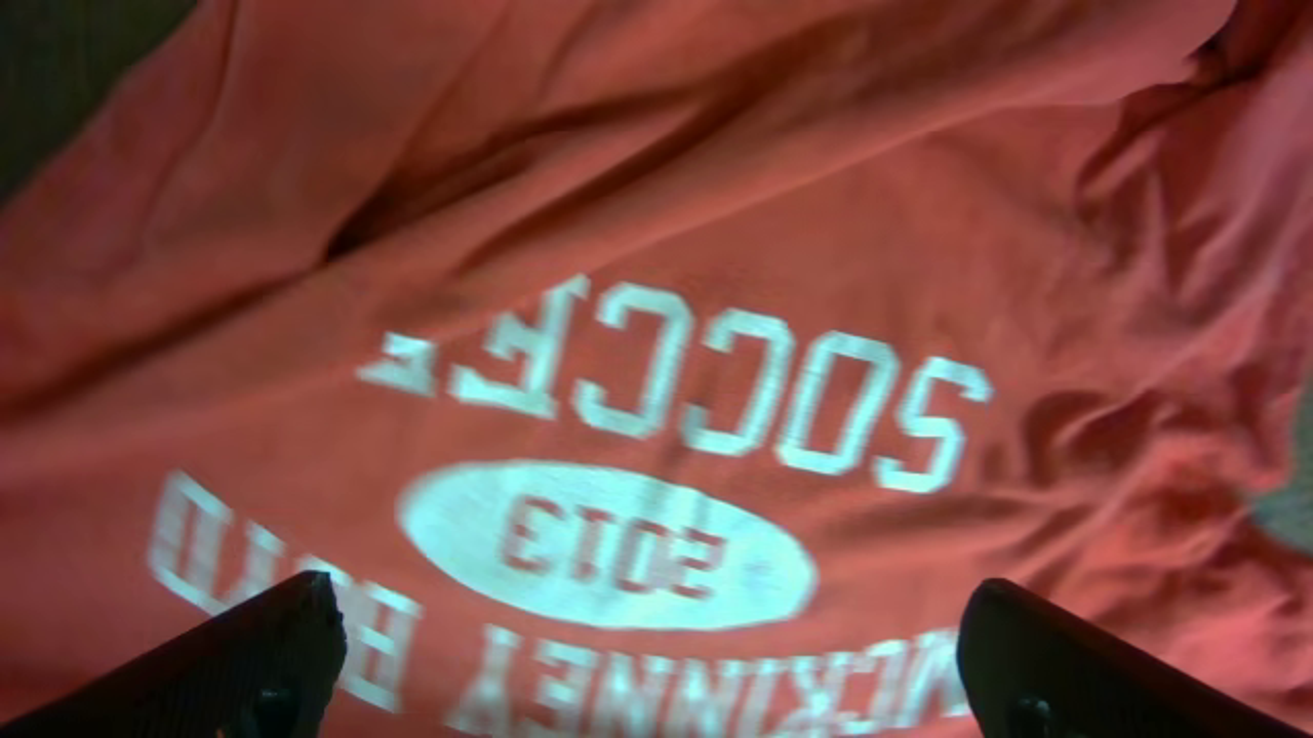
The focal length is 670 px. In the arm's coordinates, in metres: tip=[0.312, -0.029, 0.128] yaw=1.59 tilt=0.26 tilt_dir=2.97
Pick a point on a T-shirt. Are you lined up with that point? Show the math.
T-shirt: at (667, 326)
Going straight down, the gripper lands at: (631, 399)
Error right in the image ≈ 0.011 m
Error up in the image ≈ 0.025 m
Image right, in the arm's axes = (cos(yaw), sin(yaw)) = (cos(1.59), sin(1.59)) = (-0.019, 1.000)
Image up, in the arm's axes = (-sin(yaw), cos(yaw)) = (-1.000, -0.019)
Move = error right × image right + error up × image up = 0.011 × (-0.019, 1.000) + 0.025 × (-1.000, -0.019) = (-0.025, 0.011) m
New position = tip + move = (0.312, -0.029) + (-0.025, 0.011) = (0.287, -0.018) m
Distance to move = √((-0.025)² + 0.011²) = 0.027 m
Lined up (within 0.02 m)? 0.027 ≥ 0.02, so no
